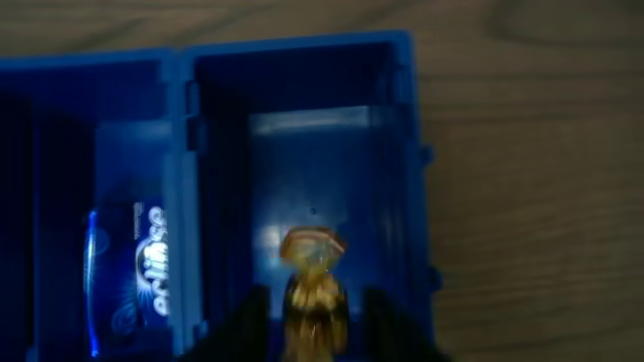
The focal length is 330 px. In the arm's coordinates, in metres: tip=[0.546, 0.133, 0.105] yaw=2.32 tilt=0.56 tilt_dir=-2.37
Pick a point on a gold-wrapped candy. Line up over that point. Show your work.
Gold-wrapped candy: pixel (312, 263)
Spot straight below the gripper: (321, 285)
Error right in the picture ≈ -0.002 m
Error up in the picture ≈ 0.009 m
Picture right, in the arm's axes = (cos(yaw), sin(yaw)) = (cos(2.32), sin(2.32)) = (-0.681, 0.732)
Picture up, in the arm's axes = (-sin(yaw), cos(yaw)) = (-0.732, -0.681)
Move = error right · picture right + error up · picture up = -0.002 · (-0.681, 0.732) + 0.009 · (-0.732, -0.681) = (-0.005, -0.008) m
Target = tip + move = (0.546, 0.133) + (-0.005, -0.008) = (0.541, 0.125) m
Distance to move = √((-0.005)² + (-0.008)²) = 0.009 m
Lined up already (within 0.02 m)? 0.009 < 0.02, so yes
